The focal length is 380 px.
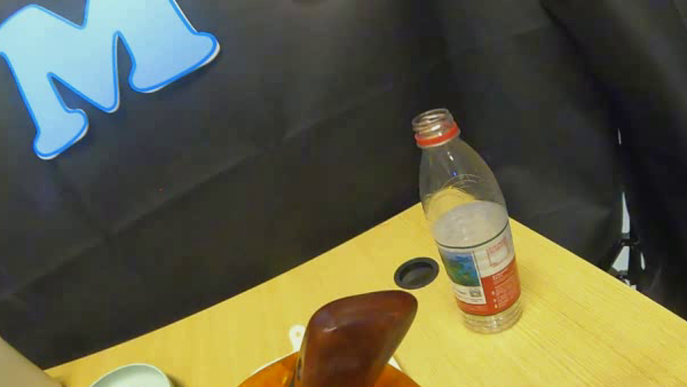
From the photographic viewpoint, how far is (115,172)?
18.76 inches

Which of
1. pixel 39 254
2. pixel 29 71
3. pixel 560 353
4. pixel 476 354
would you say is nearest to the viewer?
pixel 560 353

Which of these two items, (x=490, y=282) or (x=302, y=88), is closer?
(x=490, y=282)

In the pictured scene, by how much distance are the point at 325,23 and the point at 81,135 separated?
1.367 feet

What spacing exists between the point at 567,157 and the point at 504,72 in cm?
19.2

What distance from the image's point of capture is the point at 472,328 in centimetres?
28.7

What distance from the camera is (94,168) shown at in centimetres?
46.6

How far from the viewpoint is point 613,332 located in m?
0.215

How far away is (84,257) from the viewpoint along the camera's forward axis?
490 millimetres

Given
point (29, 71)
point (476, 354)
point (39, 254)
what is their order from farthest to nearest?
1. point (39, 254)
2. point (29, 71)
3. point (476, 354)

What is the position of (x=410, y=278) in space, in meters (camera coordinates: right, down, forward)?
(0.076, 0.108, 0.399)

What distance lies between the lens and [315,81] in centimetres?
51.5

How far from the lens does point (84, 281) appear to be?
498 mm

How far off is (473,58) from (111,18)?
57.2 cm

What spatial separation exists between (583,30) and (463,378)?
558 mm

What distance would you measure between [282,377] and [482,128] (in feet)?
1.828

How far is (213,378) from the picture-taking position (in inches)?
13.98

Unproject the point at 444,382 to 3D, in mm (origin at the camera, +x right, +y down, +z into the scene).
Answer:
(85, 173, 255)

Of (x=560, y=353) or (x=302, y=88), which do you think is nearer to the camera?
(x=560, y=353)

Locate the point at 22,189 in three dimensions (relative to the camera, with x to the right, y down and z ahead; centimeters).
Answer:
(-52.2, -1.0, 43.1)

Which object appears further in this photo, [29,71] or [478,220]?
[29,71]

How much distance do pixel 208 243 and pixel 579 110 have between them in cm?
65.2

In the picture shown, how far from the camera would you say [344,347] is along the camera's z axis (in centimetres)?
8.3
